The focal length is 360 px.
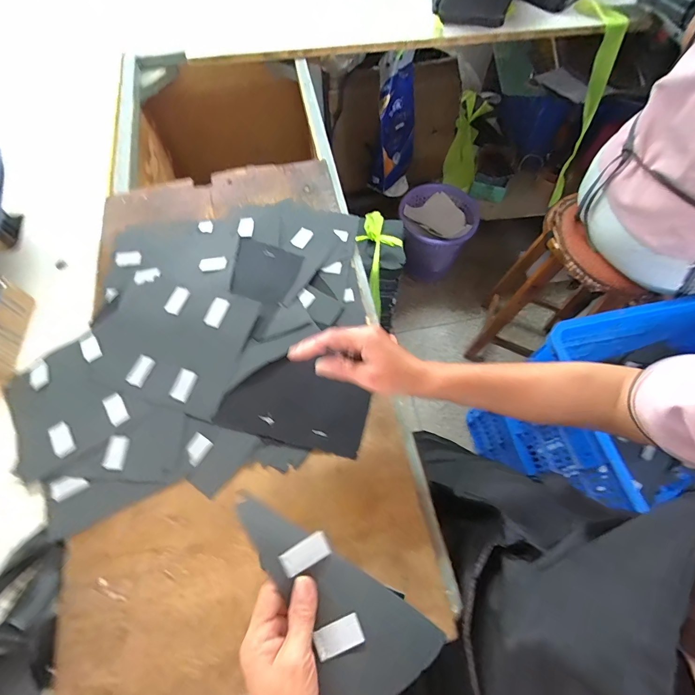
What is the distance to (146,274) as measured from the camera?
54.8 centimetres

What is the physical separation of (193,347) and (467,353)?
1.04 m

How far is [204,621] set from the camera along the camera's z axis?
0.37 meters

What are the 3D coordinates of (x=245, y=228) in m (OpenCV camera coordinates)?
(-0.166, -0.196, 0.594)

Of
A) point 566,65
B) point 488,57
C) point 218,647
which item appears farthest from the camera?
point 488,57

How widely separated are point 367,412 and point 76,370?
39.3cm

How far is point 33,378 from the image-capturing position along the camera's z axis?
0.48 meters

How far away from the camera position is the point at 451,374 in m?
0.36

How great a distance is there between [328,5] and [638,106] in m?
1.03

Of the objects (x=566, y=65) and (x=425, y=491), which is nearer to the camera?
(x=425, y=491)

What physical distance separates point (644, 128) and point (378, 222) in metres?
0.61

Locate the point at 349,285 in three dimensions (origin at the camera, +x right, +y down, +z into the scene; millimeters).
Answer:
(4, -94, 545)

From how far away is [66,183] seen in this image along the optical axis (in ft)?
2.25

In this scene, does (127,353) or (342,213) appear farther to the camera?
(342,213)

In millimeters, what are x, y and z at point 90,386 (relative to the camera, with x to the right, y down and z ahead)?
(-335, 51, 476)

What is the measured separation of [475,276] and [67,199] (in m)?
1.27

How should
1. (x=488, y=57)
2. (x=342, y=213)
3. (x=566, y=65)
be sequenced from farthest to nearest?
(x=488, y=57) → (x=566, y=65) → (x=342, y=213)

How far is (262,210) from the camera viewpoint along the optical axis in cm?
62.5

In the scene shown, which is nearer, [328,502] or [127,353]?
[328,502]

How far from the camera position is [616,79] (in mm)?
1018

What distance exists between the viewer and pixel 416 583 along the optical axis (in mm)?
387

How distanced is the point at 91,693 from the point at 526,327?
1.46m

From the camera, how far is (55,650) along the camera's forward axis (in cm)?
36.7
